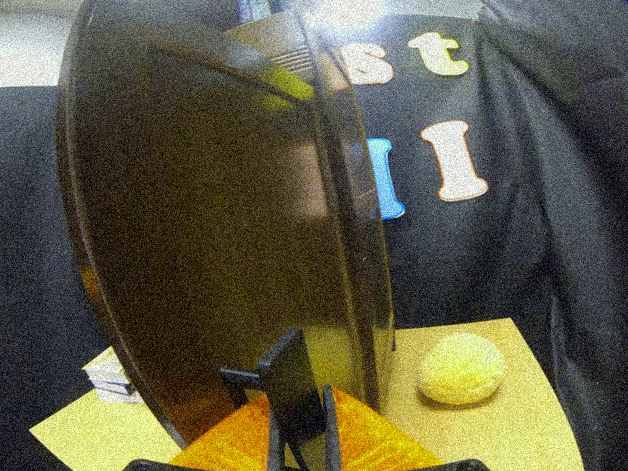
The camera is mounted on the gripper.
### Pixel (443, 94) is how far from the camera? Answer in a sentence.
That's 32.8 inches.

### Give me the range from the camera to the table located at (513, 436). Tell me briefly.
Roughly 11.7 inches.

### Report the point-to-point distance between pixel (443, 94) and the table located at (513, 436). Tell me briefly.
Roughly 40.6 inches in a straight line.

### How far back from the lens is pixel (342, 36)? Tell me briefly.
Around 33.3 inches.

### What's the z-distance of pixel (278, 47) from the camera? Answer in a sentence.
It's 11.2 inches away.

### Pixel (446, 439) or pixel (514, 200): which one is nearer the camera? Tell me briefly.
Pixel (446, 439), by the look of it.

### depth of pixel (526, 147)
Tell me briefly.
28.6 inches.

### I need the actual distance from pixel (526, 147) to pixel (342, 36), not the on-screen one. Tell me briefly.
Best guess: 28.7 inches.

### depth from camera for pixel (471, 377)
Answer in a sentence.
It's roughly 15.6 inches from the lens.

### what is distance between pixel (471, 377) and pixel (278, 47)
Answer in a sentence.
I'd say 23.3 inches.

